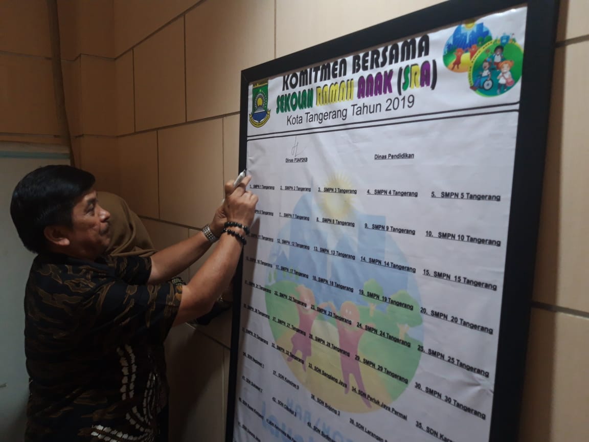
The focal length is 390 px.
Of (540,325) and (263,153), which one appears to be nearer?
(540,325)

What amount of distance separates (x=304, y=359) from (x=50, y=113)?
178 cm

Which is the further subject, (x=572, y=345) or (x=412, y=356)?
(x=412, y=356)

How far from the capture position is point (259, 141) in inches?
40.6

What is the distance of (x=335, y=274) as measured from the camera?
2.74 ft

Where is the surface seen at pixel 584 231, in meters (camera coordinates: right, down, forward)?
(0.38, 0.01, 0.51)

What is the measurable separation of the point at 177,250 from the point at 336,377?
663 millimetres

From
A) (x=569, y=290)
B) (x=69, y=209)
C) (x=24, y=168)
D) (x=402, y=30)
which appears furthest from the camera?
(x=24, y=168)

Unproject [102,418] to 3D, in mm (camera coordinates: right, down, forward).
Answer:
(-507, 520, 1023)

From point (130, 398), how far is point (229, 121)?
0.84 meters

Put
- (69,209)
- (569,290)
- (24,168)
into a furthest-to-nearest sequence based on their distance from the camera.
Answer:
(24,168) > (69,209) > (569,290)

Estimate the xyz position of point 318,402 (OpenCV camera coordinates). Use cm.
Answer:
(5, 41, 88)

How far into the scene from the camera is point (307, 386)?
91cm

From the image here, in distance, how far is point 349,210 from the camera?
80cm

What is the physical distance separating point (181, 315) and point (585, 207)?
0.82 meters

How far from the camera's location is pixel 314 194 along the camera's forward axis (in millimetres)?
879

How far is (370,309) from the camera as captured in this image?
30.2 inches

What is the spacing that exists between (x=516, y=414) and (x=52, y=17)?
7.56 ft

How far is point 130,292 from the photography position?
35.8 inches

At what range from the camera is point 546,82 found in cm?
51

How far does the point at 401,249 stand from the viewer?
2.31 ft

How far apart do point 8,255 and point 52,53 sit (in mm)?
981

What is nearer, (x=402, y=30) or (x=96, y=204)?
(x=402, y=30)
